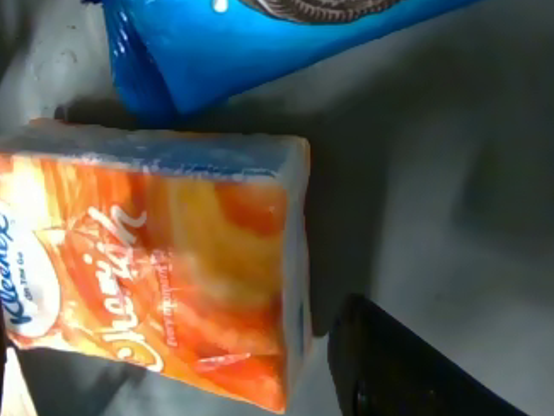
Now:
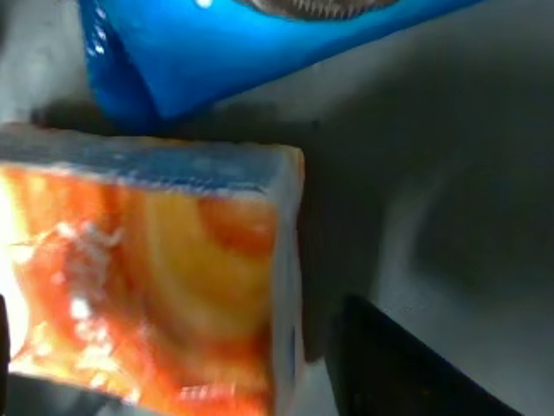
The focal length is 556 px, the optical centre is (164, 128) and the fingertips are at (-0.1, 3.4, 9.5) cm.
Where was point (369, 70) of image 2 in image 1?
[366, 67]
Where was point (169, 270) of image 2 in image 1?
[189, 248]
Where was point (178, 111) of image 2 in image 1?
[194, 106]
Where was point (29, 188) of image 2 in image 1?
[61, 176]
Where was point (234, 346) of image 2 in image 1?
[248, 317]
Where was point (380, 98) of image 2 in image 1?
[379, 91]
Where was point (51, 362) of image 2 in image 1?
[80, 336]
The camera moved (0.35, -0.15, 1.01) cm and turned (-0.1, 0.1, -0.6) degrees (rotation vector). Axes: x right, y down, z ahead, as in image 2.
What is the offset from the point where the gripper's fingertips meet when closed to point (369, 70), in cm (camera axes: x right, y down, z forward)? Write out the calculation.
Same point in image 1: (366, 67)
Lens distortion: small
Corrected for the turn = (366, 67) rotated by (0.1, -0.1, 0.6) degrees = (366, 68)
Shift in x = 366 - 369 = -3 px, too small to triangulate
Depth by eye: about 10.1 cm
Right of the camera = (x - centre x) * depth / focal length = (369 - 164) * 10.1 / 556 = 3.7 cm
Down from the camera = (y - centre y) * depth / focal length = (70 - 128) * 10.1 / 556 = -1.1 cm
Offset = (right, down, depth) - fingertips = (3.7, -1.1, 10.1) - (-0.1, 3.4, 9.5) = (3.8, -4.5, 0.6) cm
Would closing now pinch that exact spot? no
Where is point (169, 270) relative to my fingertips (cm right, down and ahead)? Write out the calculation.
Same point in image 1: (189, 248)
Lens distortion: small
Corrected for the turn = (189, 248) rotated by (0.1, -0.1, 0.6) degrees = (187, 247)
Shift in y = 247 - 270 = -23 px
Pixels from centre = 247 - 128 = 119 px
Depth = (focal length * move down - pixels from centre * move ahead) / shift = (556 * (-0.15) - 119 * 1.01) / (-23) = (-83.4 - 120.19) / (-23) = -203.59 / (-23) = 8.9 cm
Right of the camera = (x - centre x) * depth / focal length = (169 - 164) * 8.9 / 556 = 0.1 cm
Down from the camera = (y - centre y) * depth / focal length = (270 - 128) * 8.9 / 556 = 2.3 cm
Offset = (right, down, depth) - fingertips = (0.1, 2.3, 8.9) - (-0.1, 3.4, 9.5) = (0.2, -1.1, -0.6) cm
Would closing now pinch that exact spot? maybe
